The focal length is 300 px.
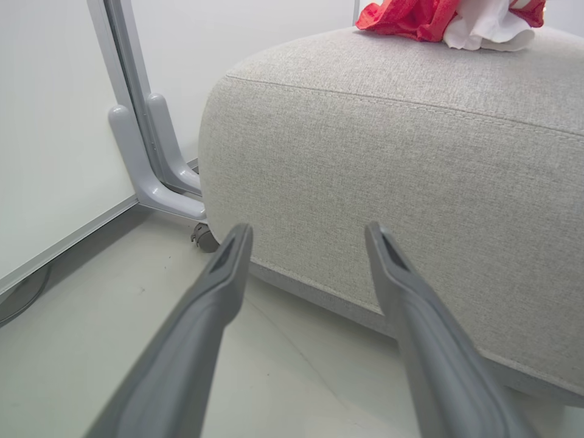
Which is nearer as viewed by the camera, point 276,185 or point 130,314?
point 276,185

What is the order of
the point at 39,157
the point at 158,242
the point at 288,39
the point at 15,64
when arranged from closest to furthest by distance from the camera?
the point at 15,64 < the point at 39,157 < the point at 158,242 < the point at 288,39

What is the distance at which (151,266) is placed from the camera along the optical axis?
0.556 m

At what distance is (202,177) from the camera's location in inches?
14.93

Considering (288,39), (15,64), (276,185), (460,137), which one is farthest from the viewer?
(288,39)

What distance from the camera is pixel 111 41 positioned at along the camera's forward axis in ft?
1.546

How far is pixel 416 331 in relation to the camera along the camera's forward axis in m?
0.066

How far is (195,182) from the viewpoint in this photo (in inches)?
25.49

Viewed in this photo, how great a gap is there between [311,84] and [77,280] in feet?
1.709

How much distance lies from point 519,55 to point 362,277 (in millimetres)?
259

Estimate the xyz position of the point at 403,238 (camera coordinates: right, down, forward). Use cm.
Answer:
(9.9, 1.8, 25.9)

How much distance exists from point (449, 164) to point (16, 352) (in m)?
0.596

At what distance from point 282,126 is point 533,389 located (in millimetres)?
375

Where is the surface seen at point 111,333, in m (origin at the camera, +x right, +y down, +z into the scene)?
(-0.264, 0.168, 0.456)

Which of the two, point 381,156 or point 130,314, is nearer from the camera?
point 381,156

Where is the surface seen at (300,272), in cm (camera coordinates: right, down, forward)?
(1.1, 6.4, 36.0)

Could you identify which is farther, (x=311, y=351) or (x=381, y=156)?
(x=311, y=351)

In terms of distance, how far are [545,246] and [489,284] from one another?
0.179 ft

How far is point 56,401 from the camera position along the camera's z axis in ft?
1.259

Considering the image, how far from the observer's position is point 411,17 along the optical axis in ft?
0.960

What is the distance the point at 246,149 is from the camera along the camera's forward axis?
1.004 feet

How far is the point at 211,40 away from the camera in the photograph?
0.642m

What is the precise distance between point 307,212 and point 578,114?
0.752ft
